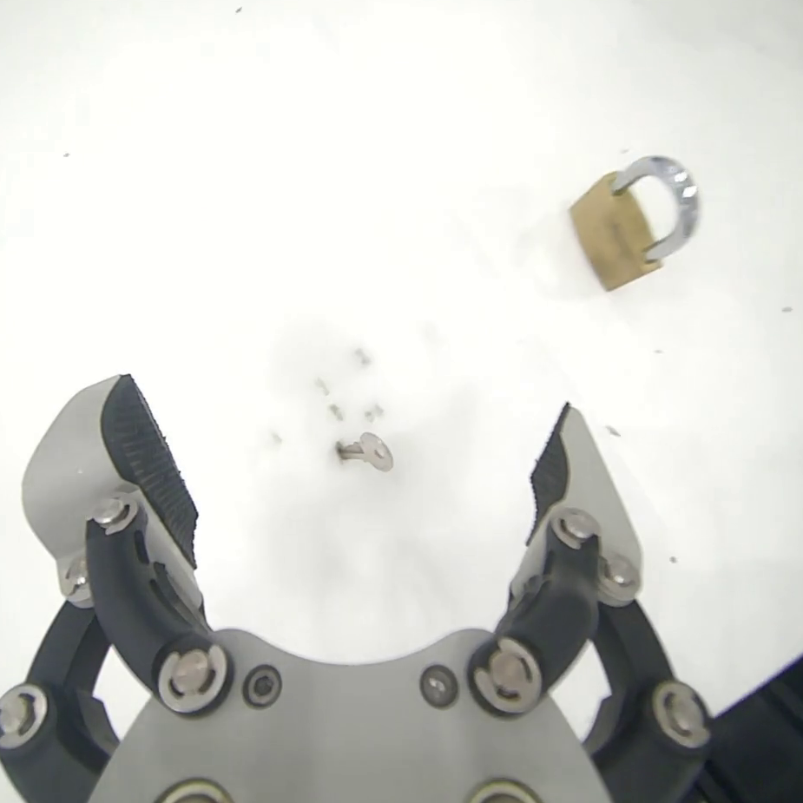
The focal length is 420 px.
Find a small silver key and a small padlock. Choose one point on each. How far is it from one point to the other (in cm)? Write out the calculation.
Small silver key: at (370, 448), depth ≈ 19.9 cm
Small padlock: at (608, 222), depth ≈ 17.3 cm
Difference in the image plane ≈ 14.2 cm
Depth difference = 19.9 − 17.3 = 2.6 cm
Distance = √(difference in the image plane² + depth difference²) = √(14.2² + 2.6²) = 14.4 cm
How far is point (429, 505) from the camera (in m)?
0.198
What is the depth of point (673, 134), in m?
0.199
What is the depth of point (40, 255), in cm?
20.8
